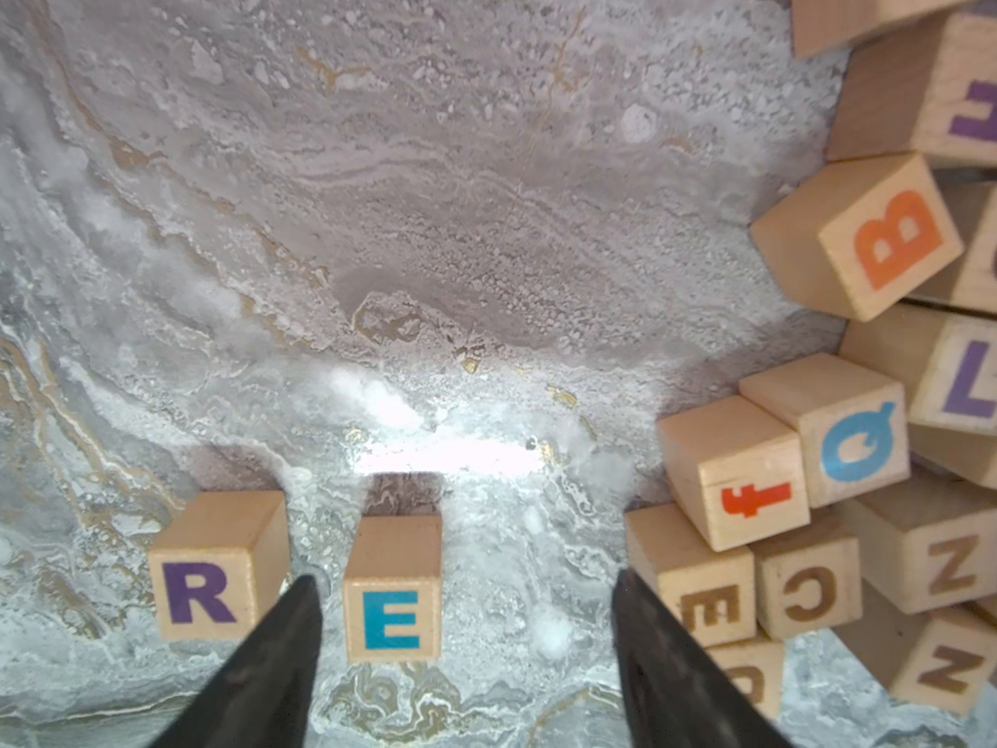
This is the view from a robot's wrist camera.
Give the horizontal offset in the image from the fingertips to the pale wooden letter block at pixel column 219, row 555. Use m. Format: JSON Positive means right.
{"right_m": -0.071}
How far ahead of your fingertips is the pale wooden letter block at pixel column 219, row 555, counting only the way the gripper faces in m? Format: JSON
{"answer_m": 0.028}
